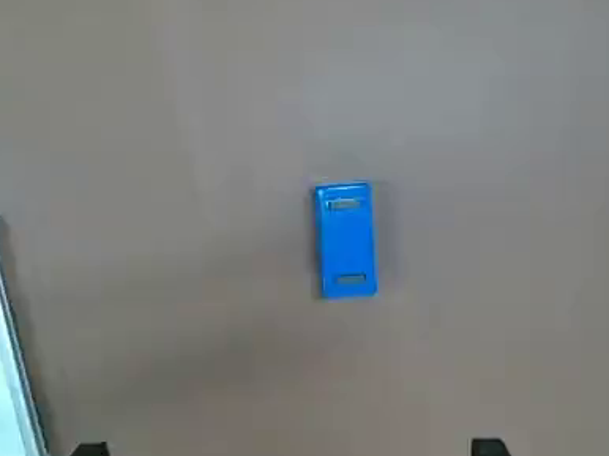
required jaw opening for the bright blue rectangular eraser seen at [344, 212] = 51 mm
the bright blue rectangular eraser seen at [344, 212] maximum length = 106 mm
